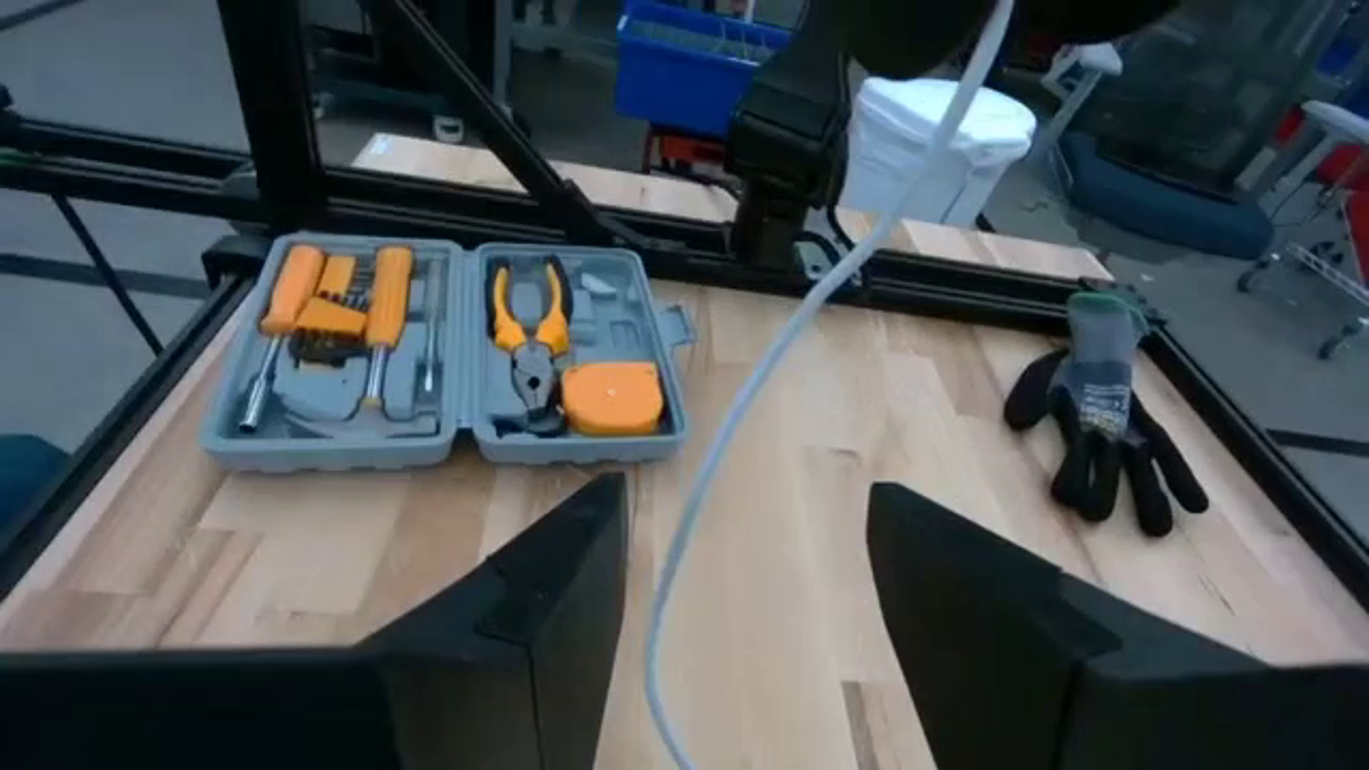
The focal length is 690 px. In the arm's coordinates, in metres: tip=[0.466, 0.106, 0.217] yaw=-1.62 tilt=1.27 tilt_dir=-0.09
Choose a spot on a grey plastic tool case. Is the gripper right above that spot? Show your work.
Grey plastic tool case: at (625, 330)
Going straight down, the gripper lands: below the picture
Gap right in the picture ~ -0.028 m
Gap up in the picture ~ 0.319 m
Picture right, in the arm's axes = (cos(yaw), sin(yaw)) = (cos(-1.62), sin(-1.62)) = (-0.049, -0.999)
Picture up, in the arm's axes = (-sin(yaw), cos(yaw)) = (0.999, -0.049)
Move = gap right * picture right + gap up * picture up = -0.028 * (-0.049, -0.999) + 0.319 * (0.999, -0.049) = (0.320, 0.012) m
New position = tip + move = (0.466, 0.106) + (0.320, 0.012) = (0.786, 0.118) m
Distance to move = sqrt(0.320**2 + 0.012**2) = 0.320 m
Lined up (within 0.02 m)? 0.320 >= 0.02, so no
